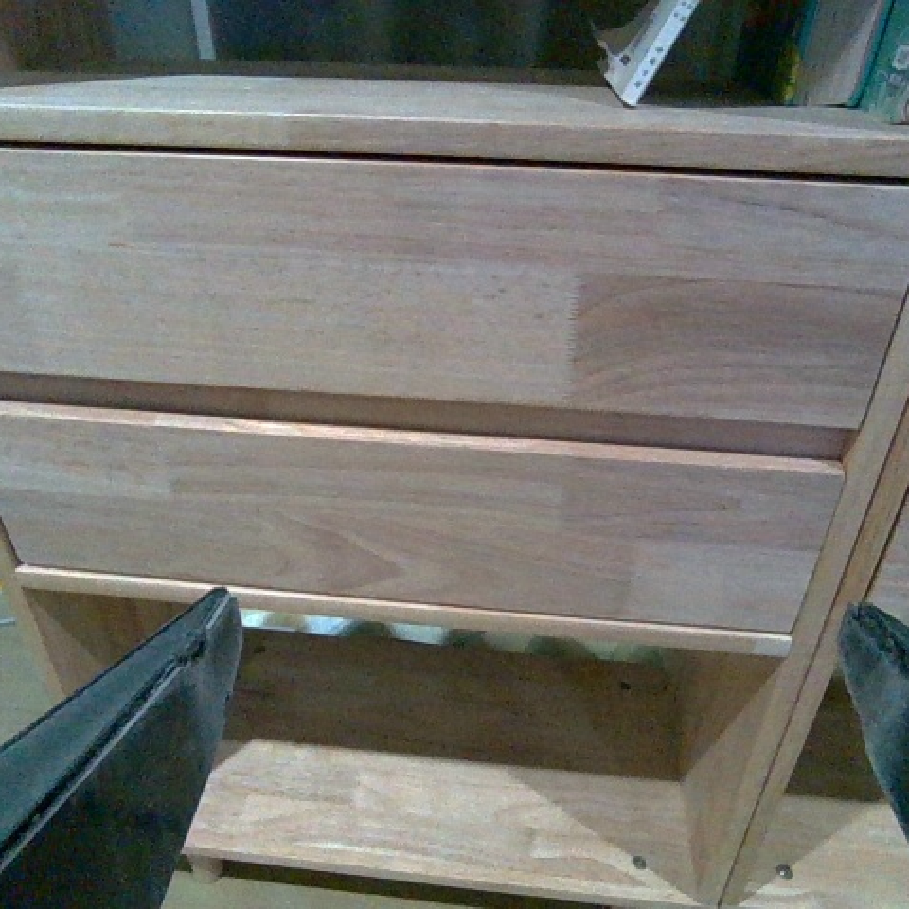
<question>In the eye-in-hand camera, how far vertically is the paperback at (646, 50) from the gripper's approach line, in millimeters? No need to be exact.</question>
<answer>up by 61</answer>
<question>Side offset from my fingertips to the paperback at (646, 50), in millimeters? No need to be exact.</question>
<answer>right by 85</answer>
